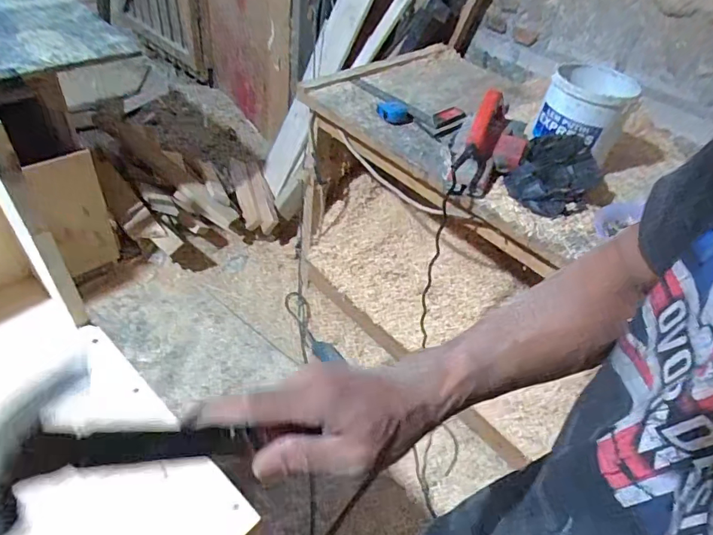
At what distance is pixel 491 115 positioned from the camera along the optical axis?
914 millimetres

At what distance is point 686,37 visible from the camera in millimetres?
1160

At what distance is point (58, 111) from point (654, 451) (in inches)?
54.74

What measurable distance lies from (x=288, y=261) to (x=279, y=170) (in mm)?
375

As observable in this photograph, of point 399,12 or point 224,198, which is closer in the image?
point 399,12

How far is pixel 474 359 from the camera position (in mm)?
360

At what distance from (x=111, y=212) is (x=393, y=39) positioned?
104.9 centimetres

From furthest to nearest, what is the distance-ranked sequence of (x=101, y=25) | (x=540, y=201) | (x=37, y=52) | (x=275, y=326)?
(x=275, y=326) → (x=101, y=25) → (x=37, y=52) → (x=540, y=201)

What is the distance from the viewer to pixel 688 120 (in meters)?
1.223

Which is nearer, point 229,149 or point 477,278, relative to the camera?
point 477,278

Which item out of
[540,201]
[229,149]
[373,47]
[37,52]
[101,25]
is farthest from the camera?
[229,149]

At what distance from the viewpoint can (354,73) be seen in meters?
1.273

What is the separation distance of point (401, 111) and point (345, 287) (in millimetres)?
578

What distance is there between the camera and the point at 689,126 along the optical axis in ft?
4.032

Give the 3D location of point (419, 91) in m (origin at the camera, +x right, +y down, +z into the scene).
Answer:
(0.169, -0.470, 1.261)

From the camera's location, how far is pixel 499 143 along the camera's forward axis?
0.958 metres

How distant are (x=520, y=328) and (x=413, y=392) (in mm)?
109

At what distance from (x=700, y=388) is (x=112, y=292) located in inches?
65.00

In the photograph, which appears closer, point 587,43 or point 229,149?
point 587,43

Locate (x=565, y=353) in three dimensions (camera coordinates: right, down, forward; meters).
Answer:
(0.169, 0.070, 0.380)

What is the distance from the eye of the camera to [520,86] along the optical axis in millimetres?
1362

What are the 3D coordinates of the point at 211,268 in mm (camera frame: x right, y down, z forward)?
(-529, 5, 1719)

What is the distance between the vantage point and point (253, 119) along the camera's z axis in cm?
240.6
